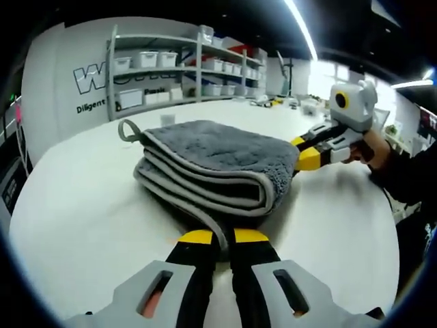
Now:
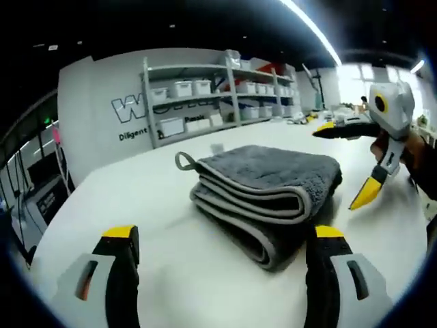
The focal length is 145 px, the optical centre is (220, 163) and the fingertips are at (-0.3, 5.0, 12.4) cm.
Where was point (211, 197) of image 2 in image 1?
[154, 174]
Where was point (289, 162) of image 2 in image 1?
[247, 143]
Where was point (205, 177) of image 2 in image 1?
[150, 150]
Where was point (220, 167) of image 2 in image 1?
[167, 140]
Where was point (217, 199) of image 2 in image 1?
[161, 178]
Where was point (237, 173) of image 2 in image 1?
[186, 149]
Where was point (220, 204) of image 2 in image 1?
[165, 184]
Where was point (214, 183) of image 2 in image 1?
[160, 158]
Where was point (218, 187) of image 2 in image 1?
[164, 164]
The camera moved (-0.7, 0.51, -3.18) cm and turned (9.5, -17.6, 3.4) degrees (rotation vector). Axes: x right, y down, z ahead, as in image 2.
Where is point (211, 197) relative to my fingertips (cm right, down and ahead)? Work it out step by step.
In image 1: (154, 174)
Lens distortion: too large to triangulate
Depth ≈ 17.9 cm
Right of the camera = (x - centre x) · depth / focal length = (211 - 220) · 17.9 / 145 = -1.1 cm
Down from the camera = (y - centre y) · depth / focal length = (197 - 163) · 17.9 / 145 = 4.2 cm
Offset = (right, down, depth) - fingertips = (-1.1, 4.2, 17.9) - (-0.3, 5.0, 12.4) = (-0.8, -0.8, 5.5) cm
Would closing now pinch that exact spot? no
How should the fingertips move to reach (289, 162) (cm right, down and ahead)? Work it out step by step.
In image 1: (247, 143)
Lens distortion: too large to triangulate
Depth ≈ 16.9 cm
Right of the camera ≈ 8.7 cm
Down from the camera ≈ -0.2 cm
Offset = (right, down, depth) - fingertips = (8.7, -0.2, 16.9) - (-0.3, 5.0, 12.4) = (9.0, -5.2, 4.5) cm
Would closing now pinch that exact spot? no
